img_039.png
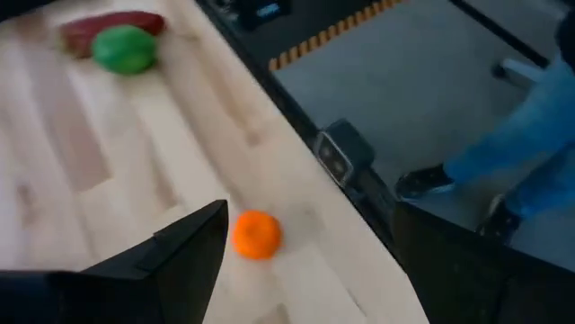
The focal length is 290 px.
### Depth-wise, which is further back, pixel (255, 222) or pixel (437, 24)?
pixel (437, 24)

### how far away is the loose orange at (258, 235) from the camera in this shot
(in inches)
9.4 in

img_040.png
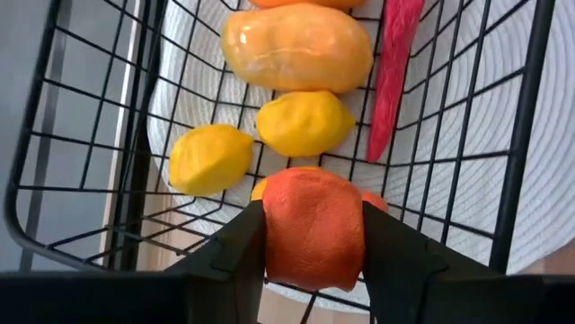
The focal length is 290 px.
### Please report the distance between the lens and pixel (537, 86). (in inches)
3.7 in

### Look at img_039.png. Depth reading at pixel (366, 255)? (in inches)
10.2 in

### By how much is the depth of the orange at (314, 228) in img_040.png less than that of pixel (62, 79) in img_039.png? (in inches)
10.4 in

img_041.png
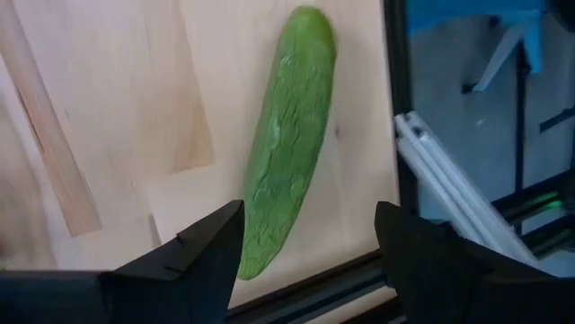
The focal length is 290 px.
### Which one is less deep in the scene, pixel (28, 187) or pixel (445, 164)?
pixel (28, 187)

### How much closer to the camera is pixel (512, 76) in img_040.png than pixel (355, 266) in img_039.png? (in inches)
6.0 in

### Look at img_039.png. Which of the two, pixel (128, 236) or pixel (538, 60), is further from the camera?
pixel (538, 60)

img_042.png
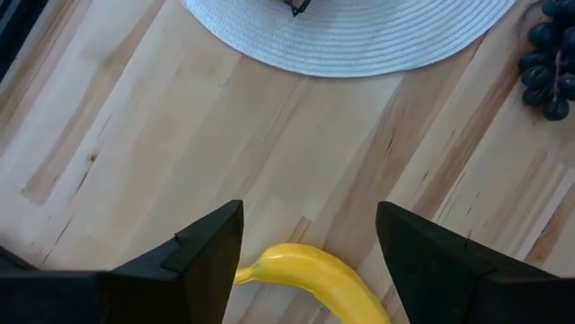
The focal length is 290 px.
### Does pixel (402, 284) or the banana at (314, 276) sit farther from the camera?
the banana at (314, 276)

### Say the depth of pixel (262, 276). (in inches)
9.6 in

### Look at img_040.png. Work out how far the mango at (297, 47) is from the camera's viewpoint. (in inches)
8.0 in

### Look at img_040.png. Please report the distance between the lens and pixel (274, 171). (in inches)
9.6 in

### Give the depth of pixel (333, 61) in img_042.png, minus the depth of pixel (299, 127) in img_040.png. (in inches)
2.4 in

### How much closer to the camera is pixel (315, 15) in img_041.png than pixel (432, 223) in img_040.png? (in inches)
1.9 in

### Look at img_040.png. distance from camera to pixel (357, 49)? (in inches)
7.9 in

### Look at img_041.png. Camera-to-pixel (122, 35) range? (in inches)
6.3 in

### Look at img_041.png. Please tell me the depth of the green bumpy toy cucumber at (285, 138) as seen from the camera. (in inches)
6.7 in

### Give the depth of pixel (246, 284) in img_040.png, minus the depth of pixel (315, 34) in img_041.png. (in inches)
-3.9 in

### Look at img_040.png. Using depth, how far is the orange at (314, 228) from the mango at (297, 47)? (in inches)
5.9 in

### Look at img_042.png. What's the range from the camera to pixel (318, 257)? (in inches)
9.3 in

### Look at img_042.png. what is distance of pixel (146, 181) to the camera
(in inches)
10.4 in

